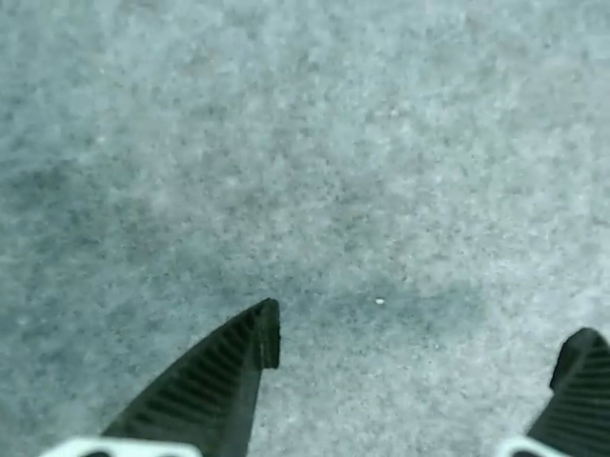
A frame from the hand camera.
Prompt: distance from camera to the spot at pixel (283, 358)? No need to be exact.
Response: approximately 13 centimetres

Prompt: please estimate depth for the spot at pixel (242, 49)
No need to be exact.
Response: approximately 12 centimetres

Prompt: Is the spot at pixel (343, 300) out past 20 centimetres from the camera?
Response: nope

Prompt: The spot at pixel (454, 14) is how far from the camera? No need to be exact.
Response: approximately 12 centimetres

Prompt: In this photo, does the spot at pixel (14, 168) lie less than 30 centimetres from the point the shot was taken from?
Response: yep

